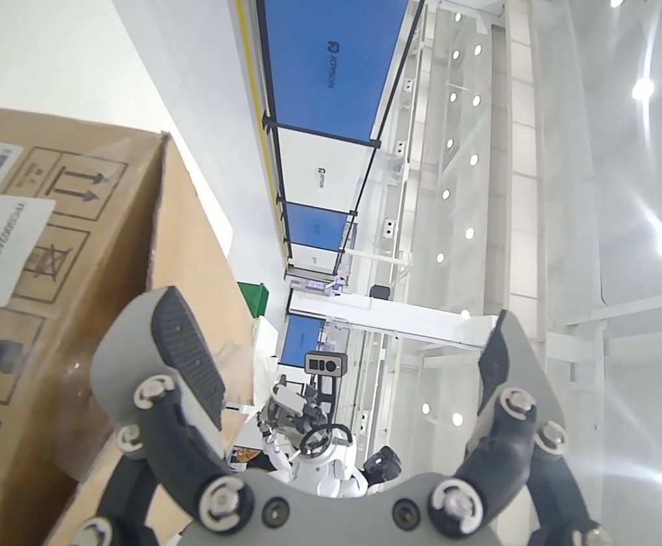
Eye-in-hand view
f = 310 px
[request] Which is closer to where the photo was taken from, pixel (600, 247) or pixel (83, 257)?
[reply] Pixel (83, 257)
[request] Which is the more faraway one, the box at (46, 276) or pixel (213, 183)?
[reply] Pixel (213, 183)
[request] From where the camera sits, does pixel (611, 328) lie nearer than pixel (120, 199)? Yes or no?
[reply] No
[request] How far apart are the box at (46, 276) and pixel (120, 199) in real space, point to point? Measure in centimetres. A rough figure will do.
[reply] 4cm
[request] how far away is pixel (497, 464) from the camera in this shot
Measure in centimetres. A rough figure will do.
[reply] 6cm
[request] Is pixel (116, 141) more than 10cm from where the picture was taken? Yes or no?
[reply] Yes
